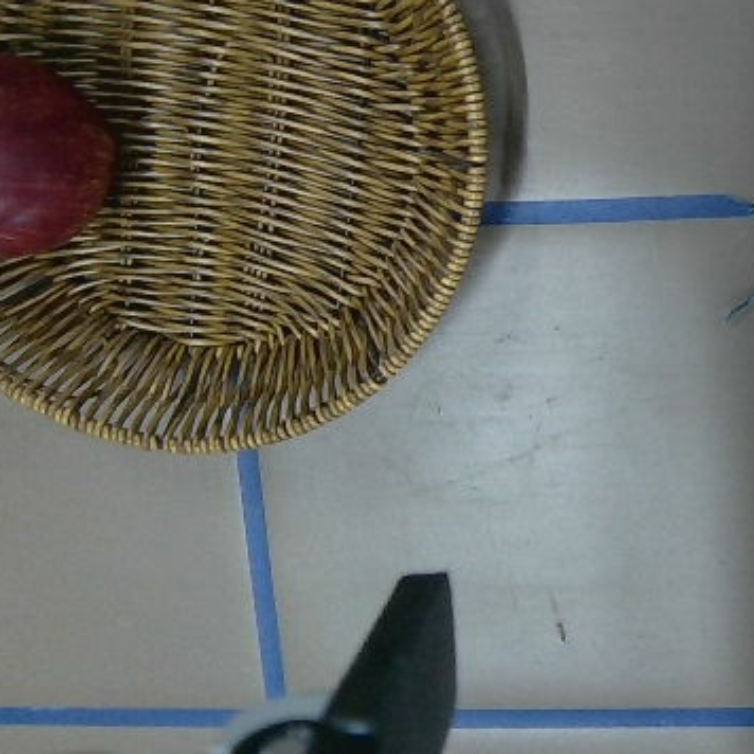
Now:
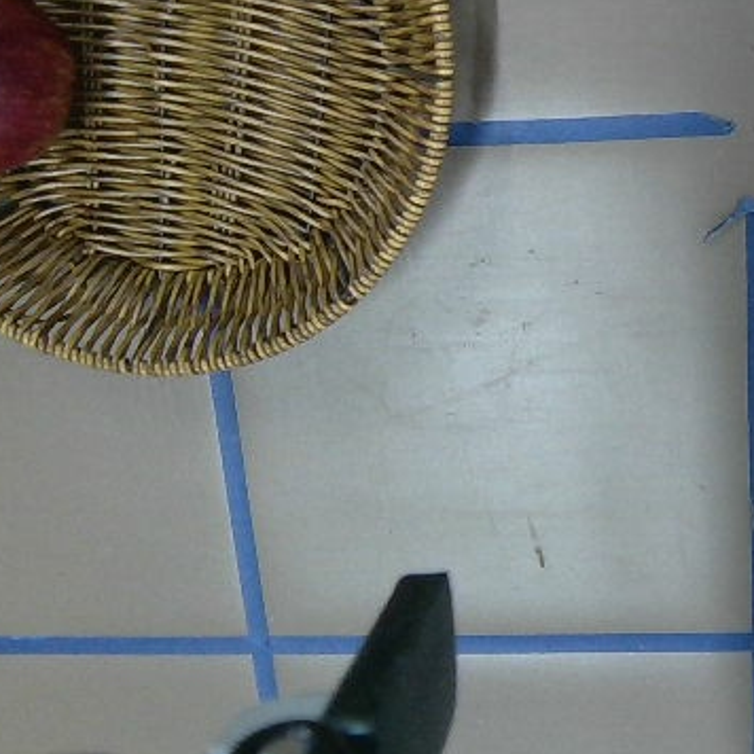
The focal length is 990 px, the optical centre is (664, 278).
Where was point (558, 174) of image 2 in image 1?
[584, 254]
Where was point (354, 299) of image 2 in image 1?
[384, 378]
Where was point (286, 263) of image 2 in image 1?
[316, 340]
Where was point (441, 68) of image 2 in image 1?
[474, 155]
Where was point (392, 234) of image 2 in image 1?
[423, 314]
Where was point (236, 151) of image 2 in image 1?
[268, 230]
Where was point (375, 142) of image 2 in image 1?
[406, 222]
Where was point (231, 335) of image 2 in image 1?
[261, 412]
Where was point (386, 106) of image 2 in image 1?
[417, 188]
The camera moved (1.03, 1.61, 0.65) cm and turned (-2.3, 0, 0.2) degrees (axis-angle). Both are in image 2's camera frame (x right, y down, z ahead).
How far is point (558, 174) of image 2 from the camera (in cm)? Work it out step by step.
Same point in image 1: (584, 254)
Lens distortion: small
Without the rotation = (584, 254) rotated by (2.3, 0, -0.2) degrees = (584, 214)
Disparity in y = 214 − 174 = 40 px
Pixels from centre = 214 − 278 = -64 px
Depth = (focal length × move down − pixels from centre × move ahead) / disparity = (990 × 1.61 − (-64) × 0.65) / 40 = (1593.9 − (-41.6)) / 40 = 1635.5 / 40 = 40.9 cm
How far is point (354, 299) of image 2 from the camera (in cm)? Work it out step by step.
Same point in image 1: (384, 378)
Lens distortion: small
Without the rotation = (384, 378) rotated by (2.3, 0, -0.2) degrees = (385, 339)
Disparity in y = 339 − 299 = 40 px
Pixels from centre = 339 − 278 = 61 px
Depth = (focal length × move down − pixels from centre × move ahead) / disparity = (990 × 1.61 − 61 × 0.65) / 40 = (1593.9 − 39.65) / 40 = 1554.25 / 40 = 38.9 cm
